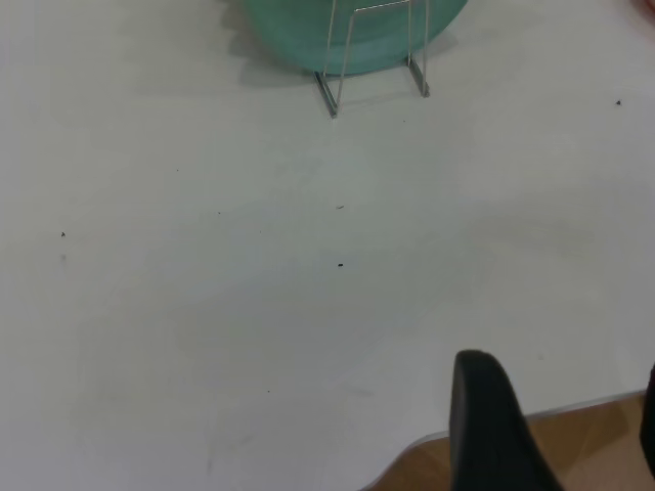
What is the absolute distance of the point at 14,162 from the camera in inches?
20.42

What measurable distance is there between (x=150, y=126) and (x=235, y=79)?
0.087 metres

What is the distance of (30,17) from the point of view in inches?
23.39

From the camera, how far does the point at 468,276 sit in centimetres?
47.2

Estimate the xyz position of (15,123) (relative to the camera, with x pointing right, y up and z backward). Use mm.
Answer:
(-270, 110, -537)

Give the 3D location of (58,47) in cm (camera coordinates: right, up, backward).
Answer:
(-25.1, 18.8, -57.6)

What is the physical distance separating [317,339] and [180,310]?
0.337 ft

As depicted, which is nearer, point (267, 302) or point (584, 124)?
point (267, 302)

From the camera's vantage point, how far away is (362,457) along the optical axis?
1.350 ft

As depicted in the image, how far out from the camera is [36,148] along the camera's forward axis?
1.721 feet

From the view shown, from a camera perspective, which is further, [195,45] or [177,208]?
[195,45]

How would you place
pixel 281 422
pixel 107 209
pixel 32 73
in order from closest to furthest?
pixel 281 422 < pixel 107 209 < pixel 32 73

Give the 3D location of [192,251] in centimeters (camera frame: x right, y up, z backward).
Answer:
(-10.9, 0.1, -48.1)

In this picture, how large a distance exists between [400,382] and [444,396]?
0.031 meters

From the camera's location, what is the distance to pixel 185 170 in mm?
516

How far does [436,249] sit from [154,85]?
0.946ft

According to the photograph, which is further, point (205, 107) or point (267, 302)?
point (205, 107)

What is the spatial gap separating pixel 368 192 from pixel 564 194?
15.7 centimetres

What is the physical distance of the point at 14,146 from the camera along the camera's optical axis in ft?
1.725

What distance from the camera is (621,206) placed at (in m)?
0.503

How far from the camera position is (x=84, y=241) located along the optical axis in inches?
19.09

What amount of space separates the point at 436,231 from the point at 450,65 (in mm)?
175

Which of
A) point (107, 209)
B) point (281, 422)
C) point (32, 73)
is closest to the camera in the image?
point (281, 422)
